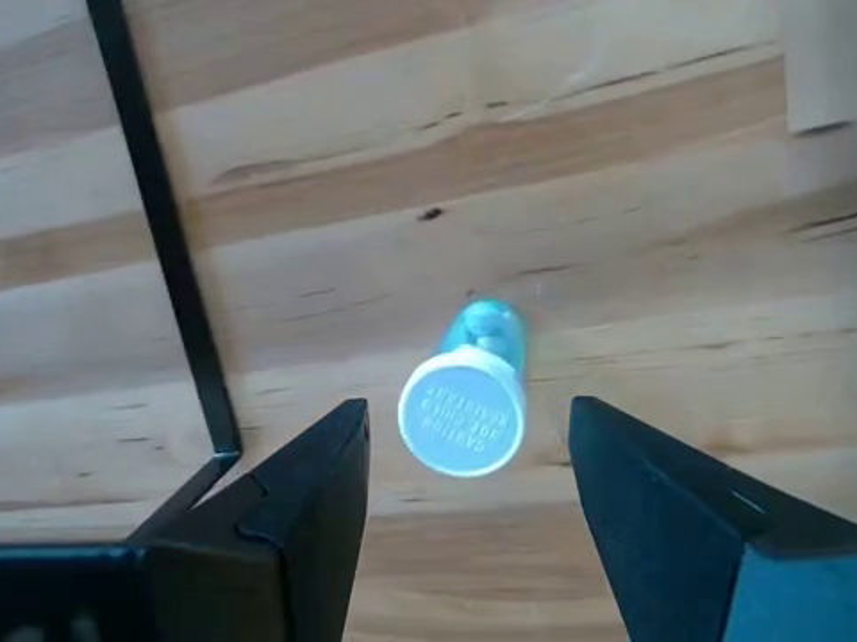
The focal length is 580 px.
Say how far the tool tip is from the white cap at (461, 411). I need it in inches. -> 0.3
